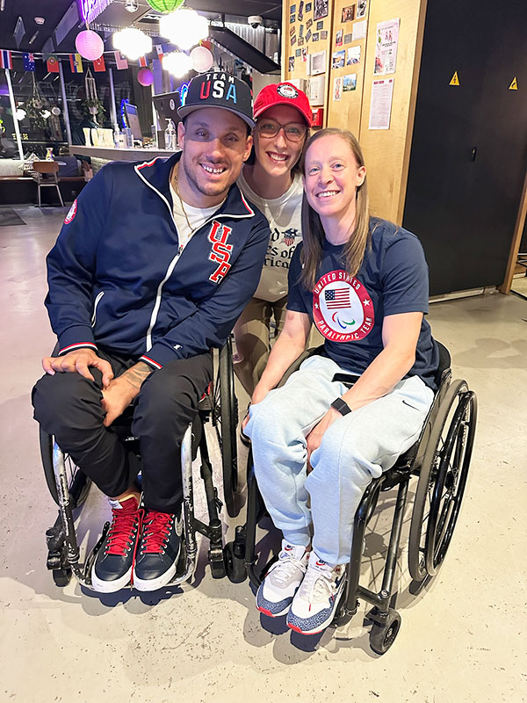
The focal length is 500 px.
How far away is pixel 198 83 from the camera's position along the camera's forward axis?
142 cm

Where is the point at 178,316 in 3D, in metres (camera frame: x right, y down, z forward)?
(-0.26, -0.10, 1.50)

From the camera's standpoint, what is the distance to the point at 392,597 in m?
1.35

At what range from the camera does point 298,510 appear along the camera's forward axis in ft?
4.08

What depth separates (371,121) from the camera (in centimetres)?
334

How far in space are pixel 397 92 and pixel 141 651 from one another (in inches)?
126

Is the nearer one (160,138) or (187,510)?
(187,510)

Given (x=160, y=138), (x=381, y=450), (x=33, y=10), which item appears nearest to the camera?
(x=381, y=450)

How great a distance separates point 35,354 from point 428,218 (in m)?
2.70

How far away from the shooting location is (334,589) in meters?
1.22

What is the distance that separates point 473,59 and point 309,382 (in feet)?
9.76

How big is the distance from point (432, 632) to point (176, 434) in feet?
2.75

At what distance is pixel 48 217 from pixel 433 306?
6.82 m

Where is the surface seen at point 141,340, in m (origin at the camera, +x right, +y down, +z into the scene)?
(-0.36, -0.03, 1.48)

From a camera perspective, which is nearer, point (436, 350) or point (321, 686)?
point (321, 686)

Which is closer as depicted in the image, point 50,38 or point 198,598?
point 198,598

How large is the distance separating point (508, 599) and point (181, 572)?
36.0 inches

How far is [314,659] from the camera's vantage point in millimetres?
1229

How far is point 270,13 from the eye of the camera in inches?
324

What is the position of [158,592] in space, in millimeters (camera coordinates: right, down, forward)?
(-296, 679, 1406)

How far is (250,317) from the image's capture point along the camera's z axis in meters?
2.17

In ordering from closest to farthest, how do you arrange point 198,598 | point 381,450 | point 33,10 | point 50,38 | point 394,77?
point 381,450
point 198,598
point 394,77
point 33,10
point 50,38

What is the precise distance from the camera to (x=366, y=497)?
1.11 meters
